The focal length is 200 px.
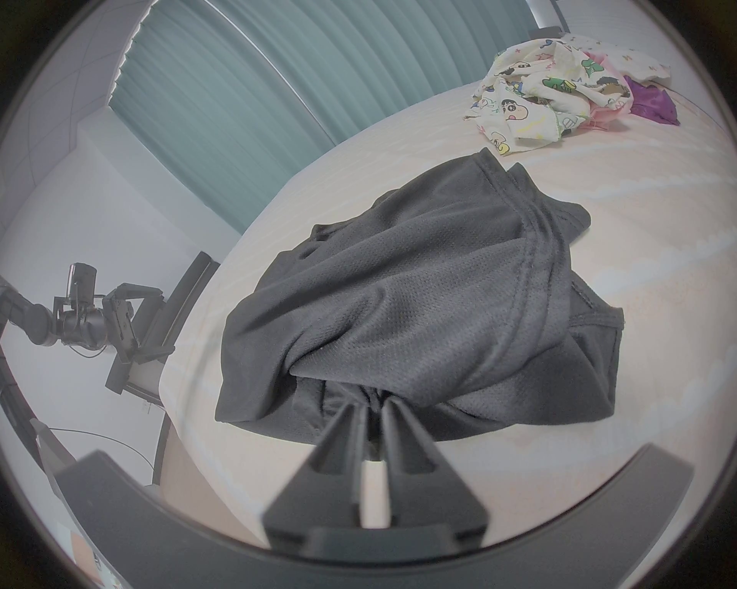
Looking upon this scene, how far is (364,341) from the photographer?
0.09 m

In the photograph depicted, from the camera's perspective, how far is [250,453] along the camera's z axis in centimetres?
12.6

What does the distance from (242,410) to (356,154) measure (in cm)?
63.2

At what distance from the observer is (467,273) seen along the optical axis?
93mm

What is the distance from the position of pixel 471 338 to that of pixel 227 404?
20.1 cm

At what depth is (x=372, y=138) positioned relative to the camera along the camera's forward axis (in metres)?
0.57

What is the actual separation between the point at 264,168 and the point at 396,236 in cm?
196.6

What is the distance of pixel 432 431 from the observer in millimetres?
76

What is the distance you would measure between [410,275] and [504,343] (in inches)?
2.06

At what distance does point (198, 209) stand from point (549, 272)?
2705 millimetres

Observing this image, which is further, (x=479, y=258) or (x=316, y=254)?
(x=316, y=254)

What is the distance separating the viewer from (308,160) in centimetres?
140.2

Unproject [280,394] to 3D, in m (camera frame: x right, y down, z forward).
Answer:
(-0.062, 0.071, 0.126)

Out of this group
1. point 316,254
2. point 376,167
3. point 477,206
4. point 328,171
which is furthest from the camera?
point 328,171

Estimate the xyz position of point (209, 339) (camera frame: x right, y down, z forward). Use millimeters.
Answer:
(-316, 89, 329)

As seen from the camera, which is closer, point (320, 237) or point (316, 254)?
point (316, 254)

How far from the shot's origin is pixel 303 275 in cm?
13.1

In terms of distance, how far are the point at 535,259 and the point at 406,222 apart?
7.7 cm

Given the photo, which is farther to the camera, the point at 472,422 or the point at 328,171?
the point at 328,171

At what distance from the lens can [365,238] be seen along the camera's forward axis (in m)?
0.14

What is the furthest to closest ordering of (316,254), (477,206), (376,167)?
(376,167), (316,254), (477,206)

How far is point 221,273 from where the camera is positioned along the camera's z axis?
2.049ft

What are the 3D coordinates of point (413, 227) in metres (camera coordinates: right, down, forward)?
(0.028, -0.041, 0.116)
